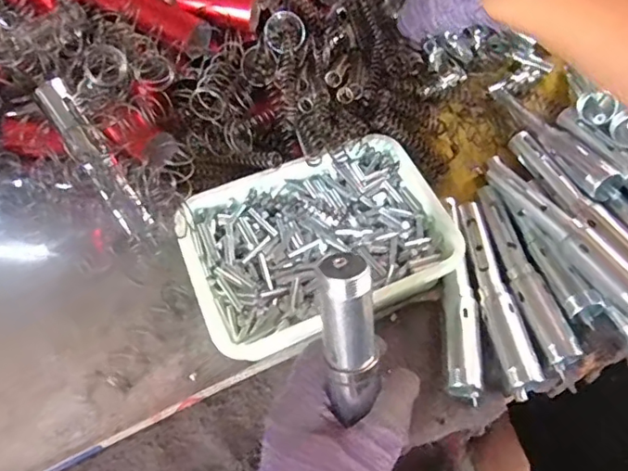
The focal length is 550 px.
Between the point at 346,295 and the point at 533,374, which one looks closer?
the point at 346,295

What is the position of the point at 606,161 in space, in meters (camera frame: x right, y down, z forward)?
(0.211, -0.053, 0.391)

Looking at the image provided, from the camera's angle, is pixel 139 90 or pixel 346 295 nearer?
pixel 346 295

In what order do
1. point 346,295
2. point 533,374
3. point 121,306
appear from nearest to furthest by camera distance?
point 346,295 < point 533,374 < point 121,306

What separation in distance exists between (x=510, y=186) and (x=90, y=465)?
33.8 centimetres

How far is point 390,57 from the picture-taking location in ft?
1.470

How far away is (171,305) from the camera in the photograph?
391mm

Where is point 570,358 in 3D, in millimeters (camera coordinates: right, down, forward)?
(165, 79, 350)

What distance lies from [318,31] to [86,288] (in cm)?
28.0

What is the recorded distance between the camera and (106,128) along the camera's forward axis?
1.308 feet

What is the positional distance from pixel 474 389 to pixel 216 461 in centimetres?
16.5

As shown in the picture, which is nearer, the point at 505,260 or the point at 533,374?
the point at 533,374

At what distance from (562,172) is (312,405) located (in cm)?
25.8

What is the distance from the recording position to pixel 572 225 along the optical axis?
36.9cm

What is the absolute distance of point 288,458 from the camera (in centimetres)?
27.9

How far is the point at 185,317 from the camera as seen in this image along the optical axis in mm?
388

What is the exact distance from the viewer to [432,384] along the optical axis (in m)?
0.356

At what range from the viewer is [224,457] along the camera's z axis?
34.2cm

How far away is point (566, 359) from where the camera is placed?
0.350 metres

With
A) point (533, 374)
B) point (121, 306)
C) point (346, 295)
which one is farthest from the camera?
point (121, 306)

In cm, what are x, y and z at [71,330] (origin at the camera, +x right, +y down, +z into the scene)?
(-16.6, 6.5, 38.3)

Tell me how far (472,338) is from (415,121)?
17.9cm

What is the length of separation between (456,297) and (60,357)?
0.271 m
